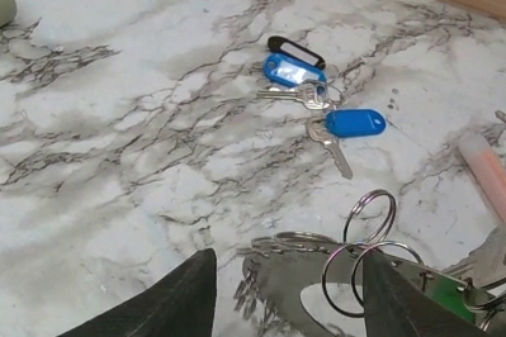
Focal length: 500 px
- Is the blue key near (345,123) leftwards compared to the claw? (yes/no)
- no
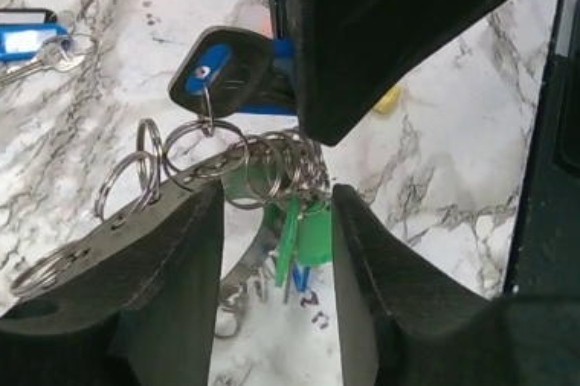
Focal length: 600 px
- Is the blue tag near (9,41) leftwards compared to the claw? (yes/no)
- yes
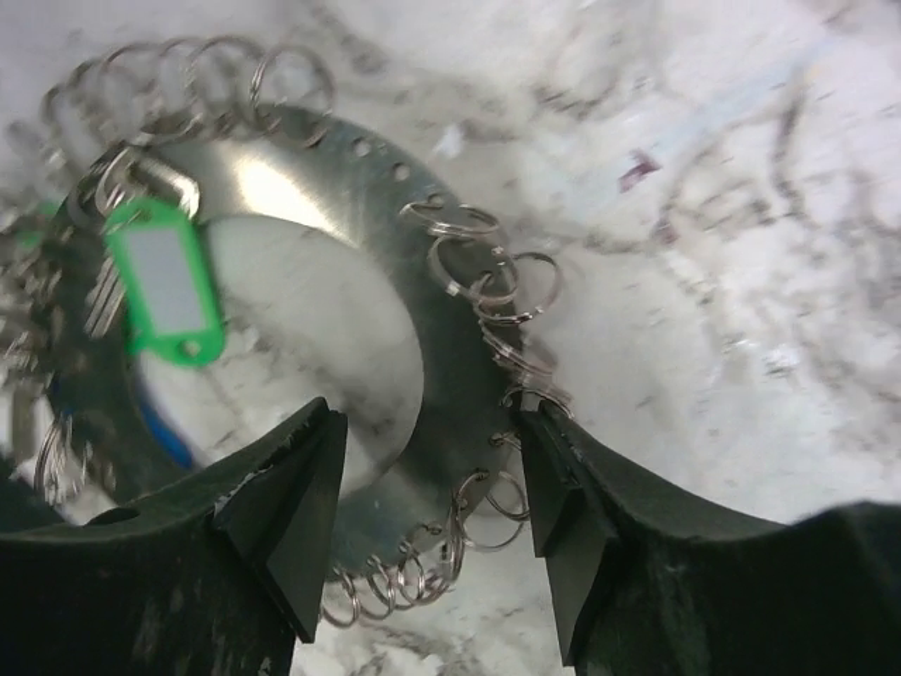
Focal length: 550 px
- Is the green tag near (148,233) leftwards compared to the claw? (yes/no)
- yes
